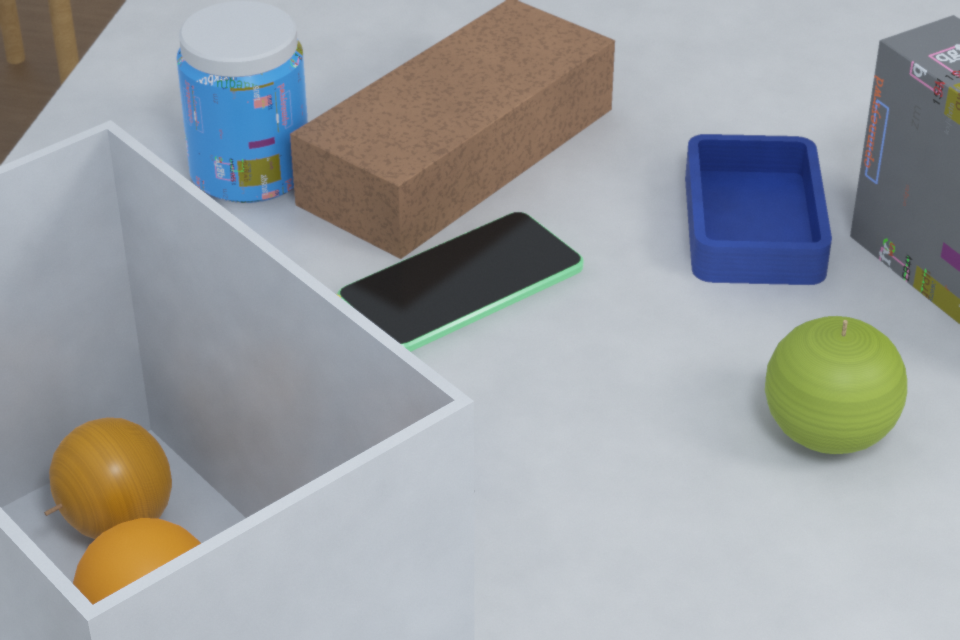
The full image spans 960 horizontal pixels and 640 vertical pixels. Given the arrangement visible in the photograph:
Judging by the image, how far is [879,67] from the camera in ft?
4.053

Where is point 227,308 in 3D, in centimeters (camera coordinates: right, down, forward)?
(-13.2, -0.6, 100.9)

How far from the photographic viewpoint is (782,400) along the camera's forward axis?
112.6cm

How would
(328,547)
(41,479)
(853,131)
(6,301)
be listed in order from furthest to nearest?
(853,131) → (41,479) → (6,301) → (328,547)

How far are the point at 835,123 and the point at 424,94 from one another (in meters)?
0.314

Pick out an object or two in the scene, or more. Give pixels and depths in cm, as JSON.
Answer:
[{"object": "jar", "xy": [241, 99], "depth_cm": 129.5}, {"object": "box", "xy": [452, 125], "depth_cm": 132.1}]

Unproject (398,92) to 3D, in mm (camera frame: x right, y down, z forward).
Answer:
(-57, -159, 1353)

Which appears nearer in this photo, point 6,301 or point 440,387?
point 440,387

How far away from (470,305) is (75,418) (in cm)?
27.2

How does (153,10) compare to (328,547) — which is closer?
(328,547)

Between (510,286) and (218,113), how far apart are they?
231 millimetres

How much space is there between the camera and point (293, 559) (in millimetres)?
830

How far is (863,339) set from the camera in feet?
3.679

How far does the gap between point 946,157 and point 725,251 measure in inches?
6.09

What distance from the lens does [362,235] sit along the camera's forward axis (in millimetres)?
1319

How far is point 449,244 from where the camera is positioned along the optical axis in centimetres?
130.5

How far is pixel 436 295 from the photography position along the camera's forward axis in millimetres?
1262

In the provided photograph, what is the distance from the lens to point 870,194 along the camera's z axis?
1288mm
